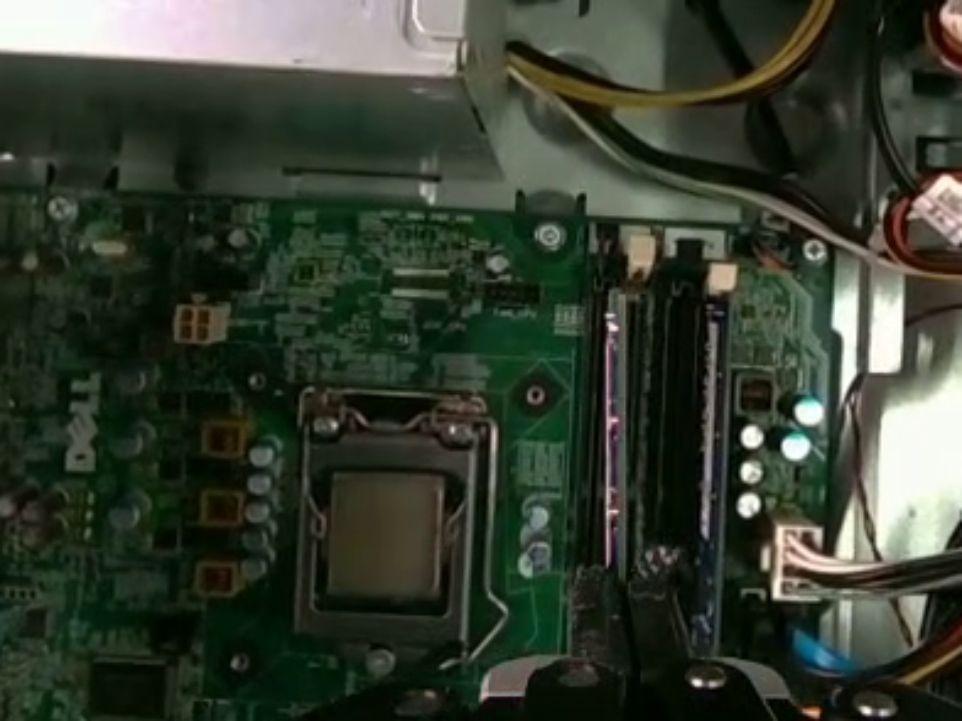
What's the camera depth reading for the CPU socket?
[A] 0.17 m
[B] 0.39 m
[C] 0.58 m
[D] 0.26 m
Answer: D
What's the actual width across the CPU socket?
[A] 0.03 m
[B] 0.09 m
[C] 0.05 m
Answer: C
